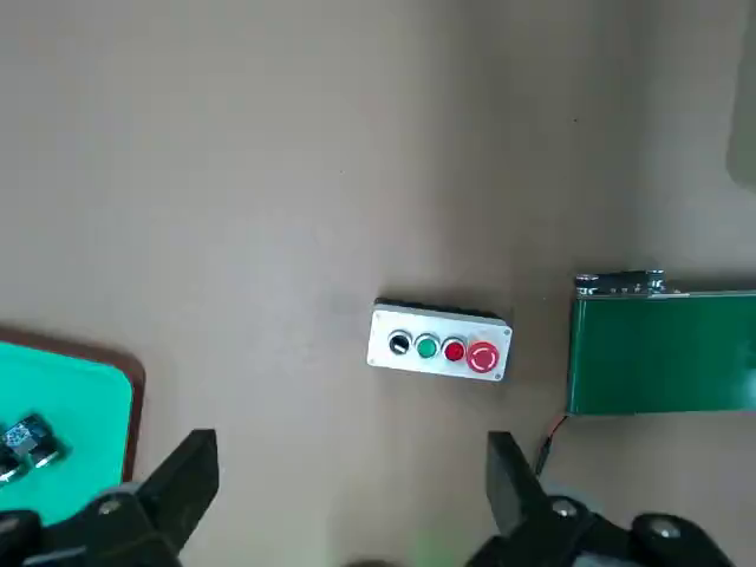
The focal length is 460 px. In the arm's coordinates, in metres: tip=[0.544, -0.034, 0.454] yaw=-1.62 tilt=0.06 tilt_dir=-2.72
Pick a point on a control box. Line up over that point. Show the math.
Control box: pixel (440, 345)
Where the gripper would land: (370, 266)
Gap right in the image ~ 0.083 m
Gap up in the image ~ -0.087 m
Image right, in the arm's axes = (cos(yaw), sin(yaw)) = (cos(-1.62), sin(-1.62)) = (-0.049, -0.999)
Image up, in the arm's axes = (-sin(yaw), cos(yaw)) = (0.999, -0.049)
Move = gap right * image right + gap up * image up = 0.083 * (-0.049, -0.999) + (-0.087) * (0.999, -0.049) = (-0.091, -0.079) m
New position = tip + move = (0.544, -0.034) + (-0.091, -0.079) = (0.453, -0.113) m
Distance to move = sqrt((-0.091)**2 + (-0.079)**2) = 0.121 m
Lined up before the move (within 0.02 m)? 0.121 >= 0.02, so no
